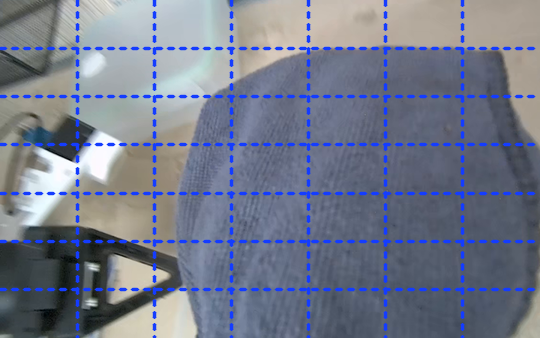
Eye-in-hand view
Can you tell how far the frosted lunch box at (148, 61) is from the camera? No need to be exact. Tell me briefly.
Depth: 14 inches.
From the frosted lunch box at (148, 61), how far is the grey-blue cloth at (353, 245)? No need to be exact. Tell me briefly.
Approximately 13 inches.
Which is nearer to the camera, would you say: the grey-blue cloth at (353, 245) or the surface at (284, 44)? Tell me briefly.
Pretty sure it's the grey-blue cloth at (353, 245).
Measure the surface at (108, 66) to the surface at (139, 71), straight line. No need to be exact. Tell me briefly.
Close to 2 inches.
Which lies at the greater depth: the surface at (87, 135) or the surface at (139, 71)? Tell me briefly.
the surface at (139, 71)
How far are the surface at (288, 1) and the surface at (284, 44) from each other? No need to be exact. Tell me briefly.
2 inches or so.
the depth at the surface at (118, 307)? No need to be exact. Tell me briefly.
9 inches.
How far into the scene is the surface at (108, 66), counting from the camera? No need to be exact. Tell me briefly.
It's about 15 inches away.
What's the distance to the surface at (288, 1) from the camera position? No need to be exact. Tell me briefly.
Depth: 16 inches.
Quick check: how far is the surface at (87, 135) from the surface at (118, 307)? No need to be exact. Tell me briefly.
Roughly 5 inches in a straight line.
